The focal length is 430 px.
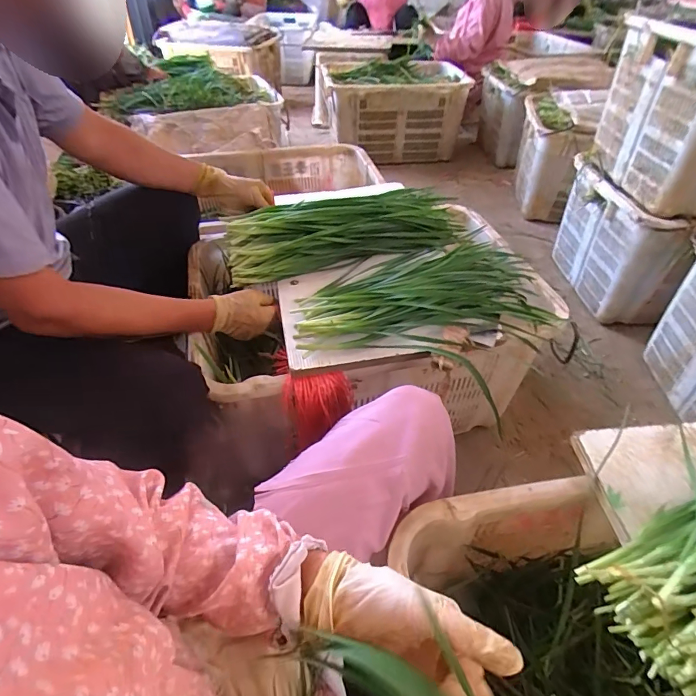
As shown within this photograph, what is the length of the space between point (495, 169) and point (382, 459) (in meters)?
2.343

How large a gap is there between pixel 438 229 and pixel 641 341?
2.851ft

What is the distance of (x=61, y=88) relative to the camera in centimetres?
74.0

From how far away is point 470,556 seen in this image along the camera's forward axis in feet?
2.140

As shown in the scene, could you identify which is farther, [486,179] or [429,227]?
[486,179]

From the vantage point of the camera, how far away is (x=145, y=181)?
2.776 ft

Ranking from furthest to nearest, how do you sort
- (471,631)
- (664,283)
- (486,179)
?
1. (486,179)
2. (664,283)
3. (471,631)

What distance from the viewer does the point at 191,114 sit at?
1.645 meters

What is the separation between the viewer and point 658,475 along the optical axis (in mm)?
556

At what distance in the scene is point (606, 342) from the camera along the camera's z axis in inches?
53.28

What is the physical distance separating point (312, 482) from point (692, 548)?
0.394 meters

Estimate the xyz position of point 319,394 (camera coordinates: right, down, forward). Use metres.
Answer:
(-0.043, 0.072, 0.661)

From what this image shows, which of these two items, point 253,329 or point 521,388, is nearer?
point 253,329

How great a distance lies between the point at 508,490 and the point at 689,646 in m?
0.214

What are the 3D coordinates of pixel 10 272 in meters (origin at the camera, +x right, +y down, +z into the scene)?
(-0.395, -0.089, 0.501)

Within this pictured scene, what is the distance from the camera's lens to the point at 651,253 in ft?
3.898

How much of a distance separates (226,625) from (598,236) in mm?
1494

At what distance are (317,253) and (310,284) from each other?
0.063 meters

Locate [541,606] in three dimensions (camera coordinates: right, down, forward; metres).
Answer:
(0.289, 0.386, 0.640)

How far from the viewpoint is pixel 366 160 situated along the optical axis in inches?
56.73

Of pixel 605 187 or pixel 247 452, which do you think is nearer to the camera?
pixel 247 452

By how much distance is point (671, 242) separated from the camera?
115.3 cm

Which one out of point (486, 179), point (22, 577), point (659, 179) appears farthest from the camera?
point (486, 179)
